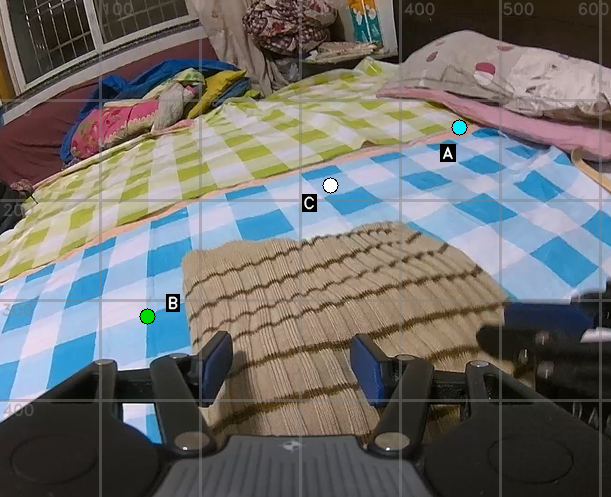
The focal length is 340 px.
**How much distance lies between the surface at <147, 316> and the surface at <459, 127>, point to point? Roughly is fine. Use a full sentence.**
The Euclidean distance from the surface at <147, 316> to the surface at <459, 127> measures 60 centimetres.

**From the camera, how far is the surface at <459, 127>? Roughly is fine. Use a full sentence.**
In this image, the depth of the surface at <459, 127> is roughly 57 centimetres.

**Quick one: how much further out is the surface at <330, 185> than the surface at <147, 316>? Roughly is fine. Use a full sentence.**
Relative to the camera, the surface at <330, 185> is deeper than the surface at <147, 316> by 17 centimetres.

